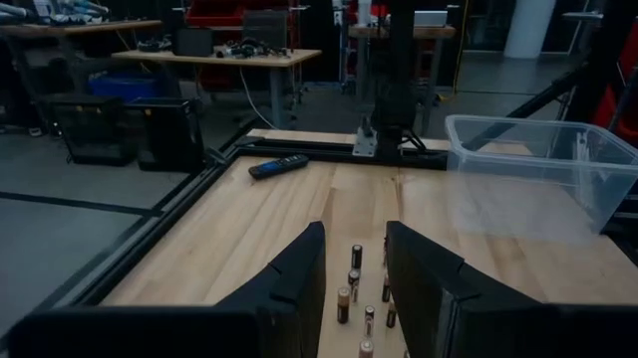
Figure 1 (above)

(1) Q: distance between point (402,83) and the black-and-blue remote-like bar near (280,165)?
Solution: 31 cm.
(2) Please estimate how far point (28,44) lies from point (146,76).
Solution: 110 cm.
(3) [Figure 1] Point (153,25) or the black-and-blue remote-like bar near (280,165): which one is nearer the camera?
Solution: The black-and-blue remote-like bar near (280,165).
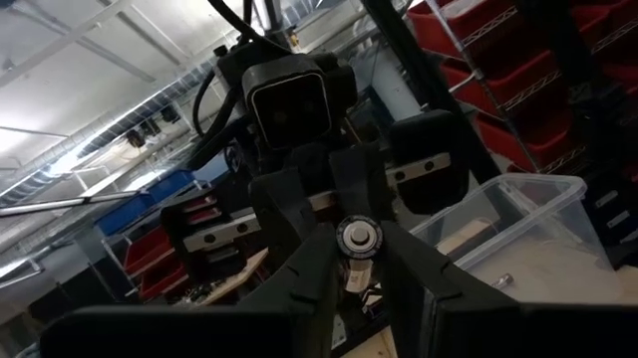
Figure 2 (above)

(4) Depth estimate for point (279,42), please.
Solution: 24 cm.
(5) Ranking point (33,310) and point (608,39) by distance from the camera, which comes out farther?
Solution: Point (33,310).
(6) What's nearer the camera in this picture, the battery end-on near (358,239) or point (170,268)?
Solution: The battery end-on near (358,239).
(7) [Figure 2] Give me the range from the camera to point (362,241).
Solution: 9 cm.
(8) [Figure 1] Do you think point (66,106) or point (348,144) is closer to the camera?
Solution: Point (348,144).
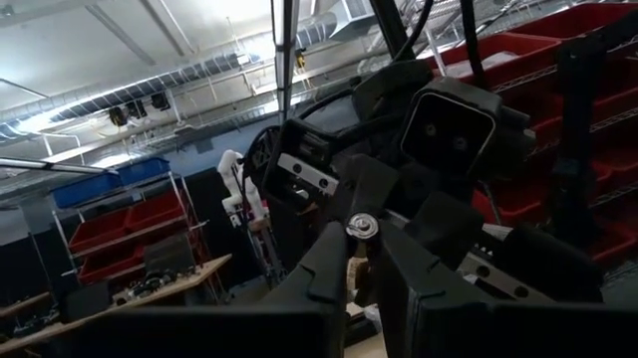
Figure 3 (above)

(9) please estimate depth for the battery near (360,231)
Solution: 10 cm.
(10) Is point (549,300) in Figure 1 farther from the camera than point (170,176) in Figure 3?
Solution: No.
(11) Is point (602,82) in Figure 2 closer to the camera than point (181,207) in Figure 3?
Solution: Yes.
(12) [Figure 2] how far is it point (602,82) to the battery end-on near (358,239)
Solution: 77 cm.
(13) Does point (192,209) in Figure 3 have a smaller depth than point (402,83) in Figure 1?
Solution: No.
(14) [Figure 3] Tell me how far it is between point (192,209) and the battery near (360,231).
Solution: 374 cm.
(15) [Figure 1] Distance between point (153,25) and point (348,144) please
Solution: 338 cm.
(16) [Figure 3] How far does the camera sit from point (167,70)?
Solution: 375 cm.
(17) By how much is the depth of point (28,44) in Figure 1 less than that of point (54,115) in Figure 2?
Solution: 53 cm.
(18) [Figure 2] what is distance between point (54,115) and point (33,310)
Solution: 249 cm.
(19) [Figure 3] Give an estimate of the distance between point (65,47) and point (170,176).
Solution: 159 cm.
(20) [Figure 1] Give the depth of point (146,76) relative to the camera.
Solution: 297 cm.
